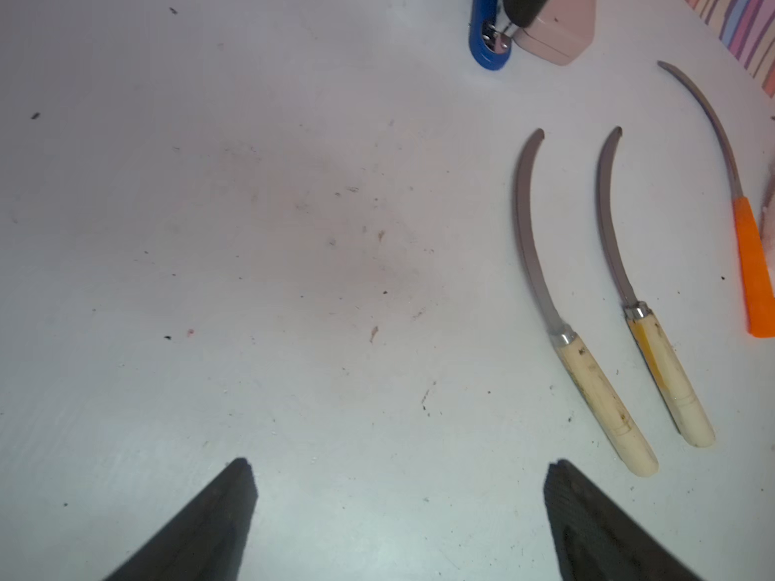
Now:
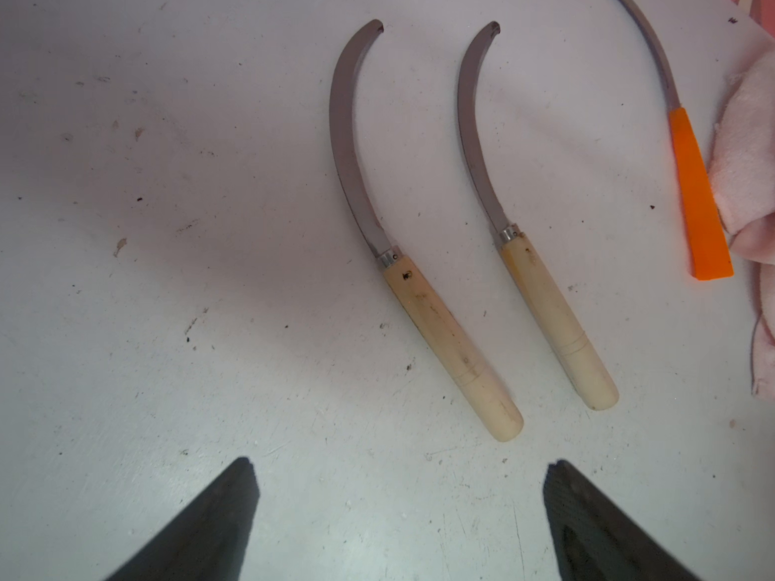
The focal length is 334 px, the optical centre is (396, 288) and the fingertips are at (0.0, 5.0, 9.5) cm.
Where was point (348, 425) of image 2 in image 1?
[531, 468]
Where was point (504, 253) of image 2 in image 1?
[635, 325]
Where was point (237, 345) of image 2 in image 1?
[456, 410]
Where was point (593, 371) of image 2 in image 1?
[700, 419]
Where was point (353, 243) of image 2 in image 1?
[533, 322]
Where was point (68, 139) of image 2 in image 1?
[333, 244]
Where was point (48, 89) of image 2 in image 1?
[316, 201]
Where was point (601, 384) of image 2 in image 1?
[705, 429]
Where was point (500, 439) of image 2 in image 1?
[639, 474]
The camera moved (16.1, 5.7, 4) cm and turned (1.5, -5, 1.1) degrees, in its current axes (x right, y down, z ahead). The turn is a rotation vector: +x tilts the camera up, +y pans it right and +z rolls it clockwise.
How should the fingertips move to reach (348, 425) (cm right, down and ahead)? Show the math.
In image 1: (531, 468)
Lens distortion: small
With the camera's turn undone = (531, 468) rotated by (-1.5, 5, -1.1) degrees = (572, 484)
Disparity in x = 572 − 348 = 224 px
Pixels from centre = 572 − 396 = 176 px
Depth = (focal length × move right − pixels from centre × move ahead) ÷ disparity = (334 × 16.1 − 176 × 4) ÷ 224 = (5377.4 − 704) ÷ 224 = 4673.4 ÷ 224 = 20.9 cm
Right of the camera ≈ -3.0 cm
Down from the camera ≈ 8.0 cm
From the fingertips = (right, down, depth) − fingertips = (-3.0, 8.0, 20.9) − (0.0, 5.0, 9.5) = (-3.0, 3.0, 11.4) cm
Would the fingertips close on that exact spot? no
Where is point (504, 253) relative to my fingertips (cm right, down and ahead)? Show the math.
In image 1: (635, 325)
Lens distortion: small
With the camera's turn undone = (635, 325) rotated by (-1.5, 5, -1.1) degrees = (684, 332)
Disparity in x = 684 − 504 = 180 px
Pixels from centre = 684 − 396 = 288 px
Depth = (focal length × move right − pixels from centre × move ahead) ÷ disparity = (334 × 16.1 − 288 × 4) ÷ 180 = (5377.4 − 1152) ÷ 180 = 4225.4 ÷ 180 = 23.5 cm
Right of the camera ≈ 7.6 cm
Down from the camera ≈ -2.3 cm
From the fingertips = (right, down, depth) − fingertips = (7.6, -2.3, 23.5) − (0.0, 5.0, 9.5) = (7.6, -7.3, 14.0) cm
Would the fingertips close on that exact spot? no
